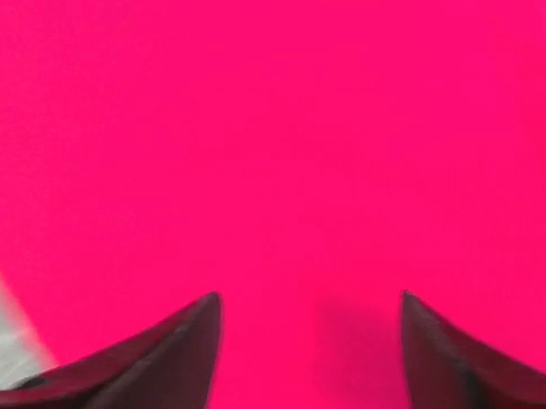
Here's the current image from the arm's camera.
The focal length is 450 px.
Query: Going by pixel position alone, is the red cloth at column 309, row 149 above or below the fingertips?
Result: Above
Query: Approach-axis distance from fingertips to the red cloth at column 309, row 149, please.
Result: Approximately 0.086 m
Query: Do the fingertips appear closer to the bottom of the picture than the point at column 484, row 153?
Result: Yes
